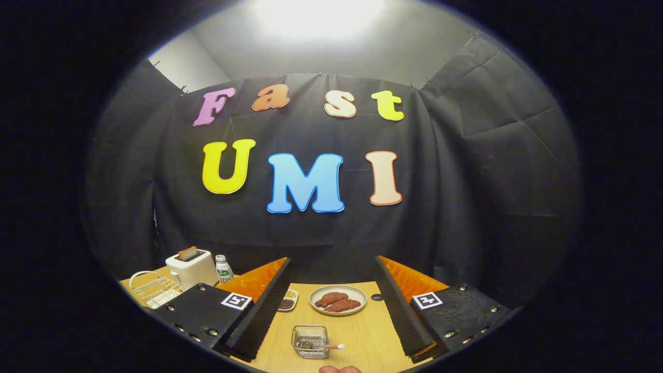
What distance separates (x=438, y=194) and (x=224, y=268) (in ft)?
3.231

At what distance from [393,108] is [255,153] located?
0.801m

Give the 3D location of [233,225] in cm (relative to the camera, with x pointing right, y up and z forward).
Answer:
(-47.9, -17.3, 67.3)

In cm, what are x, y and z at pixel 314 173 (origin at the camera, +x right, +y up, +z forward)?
(-9.6, 10.2, 74.6)

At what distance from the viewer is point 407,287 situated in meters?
0.089

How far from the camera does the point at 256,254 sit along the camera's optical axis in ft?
2.223

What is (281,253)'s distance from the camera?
69.6cm

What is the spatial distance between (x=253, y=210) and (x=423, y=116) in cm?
106.7

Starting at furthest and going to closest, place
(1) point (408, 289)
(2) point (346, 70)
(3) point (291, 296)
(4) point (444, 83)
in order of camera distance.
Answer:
(2) point (346, 70) → (4) point (444, 83) → (3) point (291, 296) → (1) point (408, 289)

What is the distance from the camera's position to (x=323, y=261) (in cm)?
71.7

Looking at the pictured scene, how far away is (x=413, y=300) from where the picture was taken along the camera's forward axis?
0.220 ft

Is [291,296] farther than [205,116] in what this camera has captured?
No

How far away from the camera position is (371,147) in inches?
31.18

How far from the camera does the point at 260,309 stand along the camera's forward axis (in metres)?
0.064

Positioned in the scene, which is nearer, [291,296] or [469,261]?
[291,296]

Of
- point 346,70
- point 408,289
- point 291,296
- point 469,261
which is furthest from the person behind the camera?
point 346,70

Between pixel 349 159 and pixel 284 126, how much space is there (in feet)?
1.210

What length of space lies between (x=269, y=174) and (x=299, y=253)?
1.399 ft

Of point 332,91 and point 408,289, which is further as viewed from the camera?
point 332,91

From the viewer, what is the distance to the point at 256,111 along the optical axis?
2.390ft

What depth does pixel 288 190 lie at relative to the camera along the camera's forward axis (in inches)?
28.69

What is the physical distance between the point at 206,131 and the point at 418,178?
1184 millimetres

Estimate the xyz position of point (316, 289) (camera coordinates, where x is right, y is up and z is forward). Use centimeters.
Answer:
(-7.5, -41.1, 53.6)
